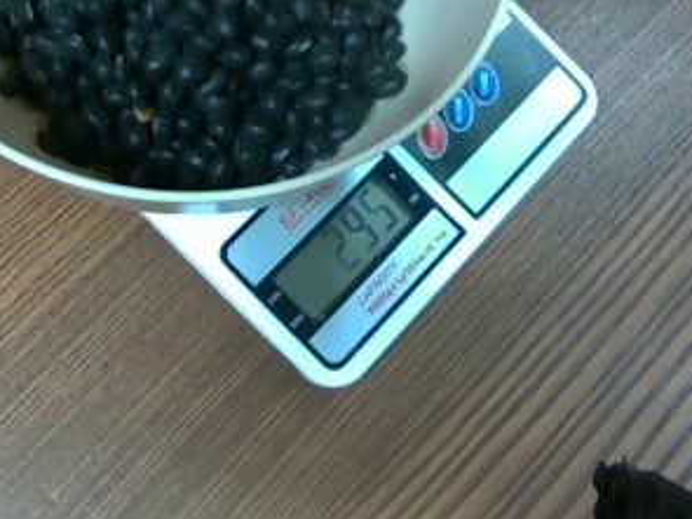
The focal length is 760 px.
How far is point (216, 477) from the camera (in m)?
0.255
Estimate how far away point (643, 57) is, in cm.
30.5
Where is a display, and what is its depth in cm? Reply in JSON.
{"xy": [348, 243], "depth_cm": 25.7}
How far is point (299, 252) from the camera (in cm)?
25.4
